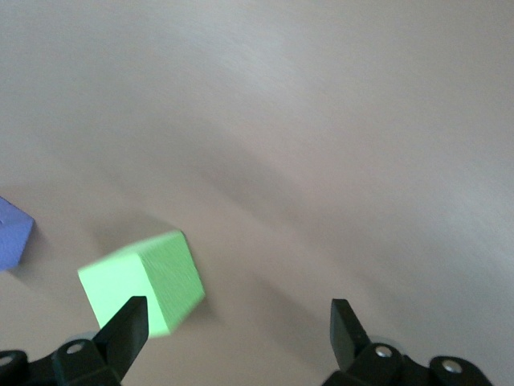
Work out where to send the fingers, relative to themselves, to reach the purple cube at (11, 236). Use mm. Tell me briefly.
It's 220 mm to the left, 15 mm up and 124 mm forward.
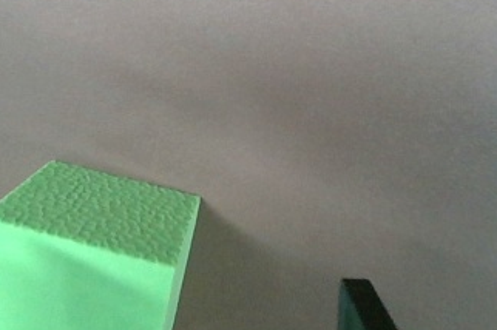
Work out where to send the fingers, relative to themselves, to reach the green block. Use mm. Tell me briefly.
It's 23 mm to the left, 0 mm up and 3 mm forward.
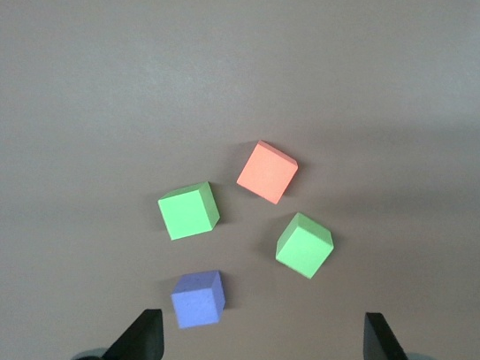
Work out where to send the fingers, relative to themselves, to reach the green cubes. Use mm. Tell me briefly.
It's 121 mm to the left, 22 mm up and 298 mm forward.
